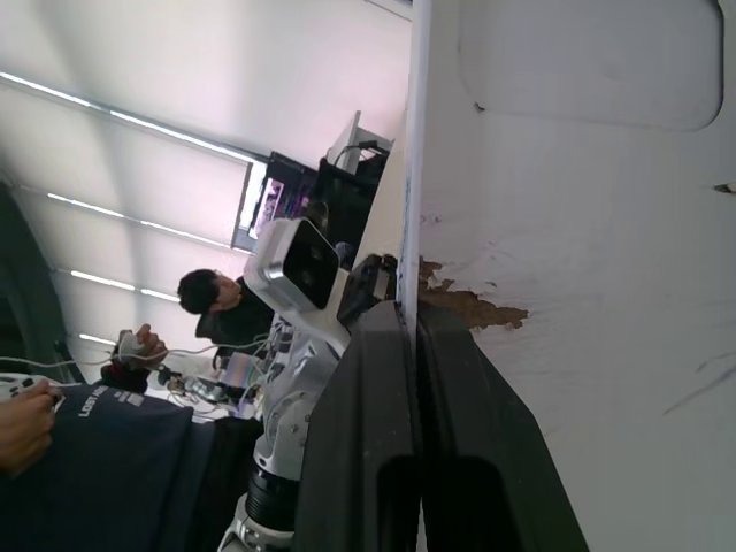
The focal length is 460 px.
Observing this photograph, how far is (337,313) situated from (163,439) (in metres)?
0.802

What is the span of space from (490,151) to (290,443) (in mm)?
245

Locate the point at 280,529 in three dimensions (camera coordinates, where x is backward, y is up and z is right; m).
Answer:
(-0.311, -0.176, -0.057)

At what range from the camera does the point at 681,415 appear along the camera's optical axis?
0.116 m

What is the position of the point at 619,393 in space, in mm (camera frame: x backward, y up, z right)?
(-118, -31, 68)

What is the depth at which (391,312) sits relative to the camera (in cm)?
9.2

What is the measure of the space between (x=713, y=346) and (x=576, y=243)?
43 mm

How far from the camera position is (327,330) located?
0.261 m

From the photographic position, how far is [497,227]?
0.117 meters

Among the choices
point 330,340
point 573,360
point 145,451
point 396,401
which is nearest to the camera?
point 396,401

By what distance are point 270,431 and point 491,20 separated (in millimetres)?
271

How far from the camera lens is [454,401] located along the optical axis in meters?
0.065

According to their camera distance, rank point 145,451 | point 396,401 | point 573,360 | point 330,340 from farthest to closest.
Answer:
point 145,451, point 330,340, point 573,360, point 396,401

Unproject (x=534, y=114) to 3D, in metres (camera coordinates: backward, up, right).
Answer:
(-0.126, 0.045, 0.048)

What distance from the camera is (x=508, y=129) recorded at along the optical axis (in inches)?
4.87

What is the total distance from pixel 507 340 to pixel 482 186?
1.58 inches

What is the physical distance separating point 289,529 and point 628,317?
0.281 m

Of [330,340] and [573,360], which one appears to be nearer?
[573,360]

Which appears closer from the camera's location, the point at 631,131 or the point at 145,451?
the point at 631,131

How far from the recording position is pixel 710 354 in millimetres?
116

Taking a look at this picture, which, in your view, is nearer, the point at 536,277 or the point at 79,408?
the point at 536,277

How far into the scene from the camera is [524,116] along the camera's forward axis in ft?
0.411

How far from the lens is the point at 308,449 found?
0.063 metres
